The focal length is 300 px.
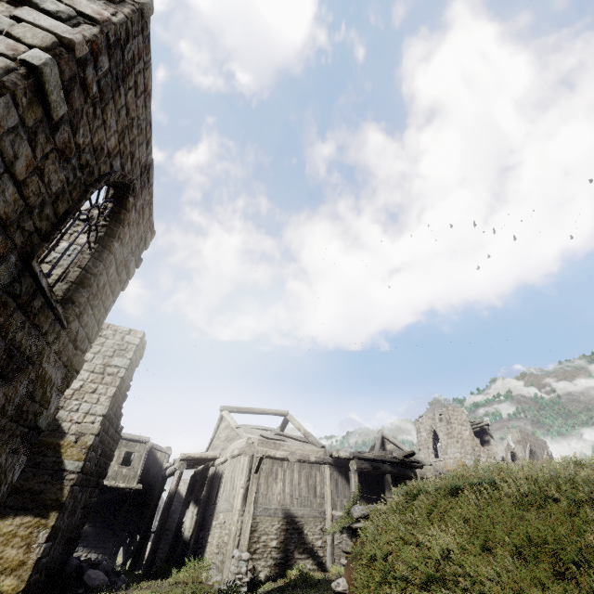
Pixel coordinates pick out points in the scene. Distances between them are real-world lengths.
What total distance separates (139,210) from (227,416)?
49.7ft

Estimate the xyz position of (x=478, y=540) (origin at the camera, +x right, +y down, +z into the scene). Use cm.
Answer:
(171, 230, 280)

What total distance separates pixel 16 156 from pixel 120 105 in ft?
8.47

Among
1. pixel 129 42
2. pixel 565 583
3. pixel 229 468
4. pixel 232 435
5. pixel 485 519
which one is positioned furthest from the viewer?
pixel 232 435

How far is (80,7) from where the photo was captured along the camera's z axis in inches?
163

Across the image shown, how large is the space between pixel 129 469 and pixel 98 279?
20398mm

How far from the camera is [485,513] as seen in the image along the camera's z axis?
3.11m

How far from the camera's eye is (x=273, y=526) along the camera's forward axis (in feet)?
45.5

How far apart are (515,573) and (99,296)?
820 centimetres

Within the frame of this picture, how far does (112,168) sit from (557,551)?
25.6ft

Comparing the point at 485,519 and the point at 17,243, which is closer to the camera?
the point at 485,519

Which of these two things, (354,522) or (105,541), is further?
(105,541)

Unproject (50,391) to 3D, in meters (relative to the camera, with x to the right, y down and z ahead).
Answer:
(-5.00, 1.91, 6.03)

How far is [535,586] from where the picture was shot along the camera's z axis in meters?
2.21

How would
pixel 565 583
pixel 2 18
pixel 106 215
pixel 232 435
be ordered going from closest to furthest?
pixel 565 583 → pixel 2 18 → pixel 106 215 → pixel 232 435

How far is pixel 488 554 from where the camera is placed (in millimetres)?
2740

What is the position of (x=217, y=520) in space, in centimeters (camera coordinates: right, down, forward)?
(-397, 1116, 1484)

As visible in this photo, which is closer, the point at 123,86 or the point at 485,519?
the point at 485,519

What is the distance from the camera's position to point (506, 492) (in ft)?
10.8

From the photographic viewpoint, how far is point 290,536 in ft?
45.9

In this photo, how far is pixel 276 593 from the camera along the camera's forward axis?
11039 millimetres

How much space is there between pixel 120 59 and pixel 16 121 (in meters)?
2.50

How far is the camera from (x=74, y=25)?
398 centimetres
